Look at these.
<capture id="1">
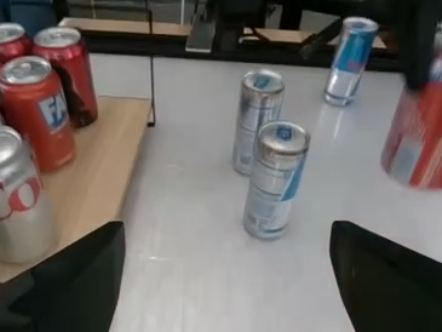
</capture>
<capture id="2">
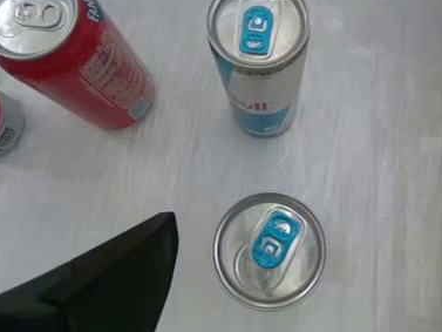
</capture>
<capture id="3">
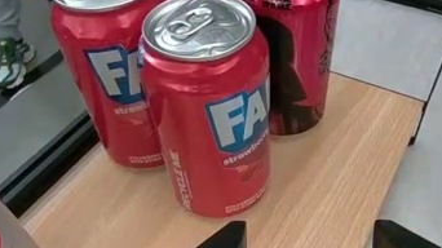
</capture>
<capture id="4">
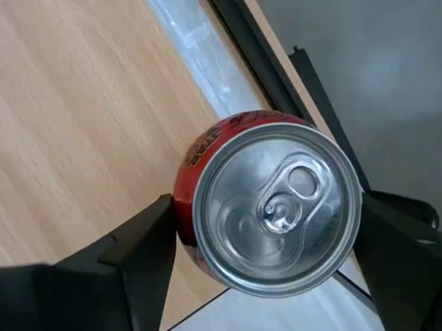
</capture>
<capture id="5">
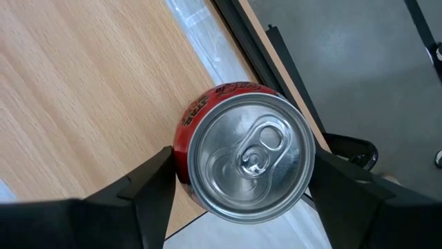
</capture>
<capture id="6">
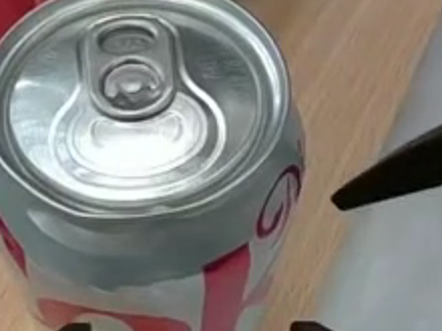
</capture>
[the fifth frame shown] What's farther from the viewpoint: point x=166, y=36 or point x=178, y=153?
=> Point x=166, y=36.
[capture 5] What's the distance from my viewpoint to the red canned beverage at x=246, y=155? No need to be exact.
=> 4 inches.
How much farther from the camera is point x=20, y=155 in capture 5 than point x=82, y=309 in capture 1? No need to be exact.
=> 5 inches.
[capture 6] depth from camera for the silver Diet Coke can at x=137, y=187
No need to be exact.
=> 4 inches.
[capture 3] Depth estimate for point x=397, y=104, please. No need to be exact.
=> 13 inches.
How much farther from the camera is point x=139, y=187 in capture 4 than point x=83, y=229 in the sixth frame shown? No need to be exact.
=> 4 inches.
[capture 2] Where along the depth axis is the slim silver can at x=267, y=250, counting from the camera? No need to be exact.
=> 7 inches.
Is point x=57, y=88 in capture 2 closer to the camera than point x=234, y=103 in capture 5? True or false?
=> False.
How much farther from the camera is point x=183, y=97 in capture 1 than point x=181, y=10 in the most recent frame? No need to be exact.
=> 22 inches.
